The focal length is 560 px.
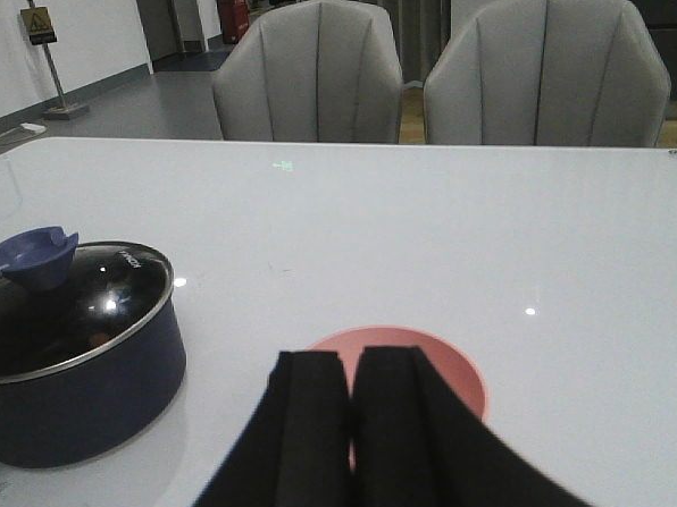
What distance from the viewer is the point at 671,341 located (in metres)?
0.463

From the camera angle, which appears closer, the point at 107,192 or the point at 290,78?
the point at 107,192

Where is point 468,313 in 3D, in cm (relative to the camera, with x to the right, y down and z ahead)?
(11.9, 5.5, 51.6)

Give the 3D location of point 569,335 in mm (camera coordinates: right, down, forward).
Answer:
(196, 69, 480)

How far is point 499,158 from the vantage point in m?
0.832

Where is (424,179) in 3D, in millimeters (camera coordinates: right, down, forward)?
(121, -104, 786)

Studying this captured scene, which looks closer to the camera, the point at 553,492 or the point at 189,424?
the point at 553,492

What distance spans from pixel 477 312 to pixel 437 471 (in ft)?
1.490

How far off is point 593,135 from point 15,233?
1071mm

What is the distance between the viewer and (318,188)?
789mm

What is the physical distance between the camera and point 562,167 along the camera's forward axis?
78.0 cm

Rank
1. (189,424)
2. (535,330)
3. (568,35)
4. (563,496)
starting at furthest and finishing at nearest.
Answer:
(568,35) → (535,330) → (189,424) → (563,496)

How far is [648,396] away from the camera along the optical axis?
415 mm

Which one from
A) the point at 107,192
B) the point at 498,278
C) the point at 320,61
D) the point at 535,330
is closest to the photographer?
the point at 535,330

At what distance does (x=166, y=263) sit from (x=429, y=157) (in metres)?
0.517

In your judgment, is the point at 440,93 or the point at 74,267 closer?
the point at 74,267

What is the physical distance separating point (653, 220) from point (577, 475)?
380mm

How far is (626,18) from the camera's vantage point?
3.610ft

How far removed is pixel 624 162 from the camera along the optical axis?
2.552 ft

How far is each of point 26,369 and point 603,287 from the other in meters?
0.481

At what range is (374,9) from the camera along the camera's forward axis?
1.314 m

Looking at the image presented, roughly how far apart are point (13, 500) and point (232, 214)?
0.427 meters

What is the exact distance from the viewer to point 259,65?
4.506 ft
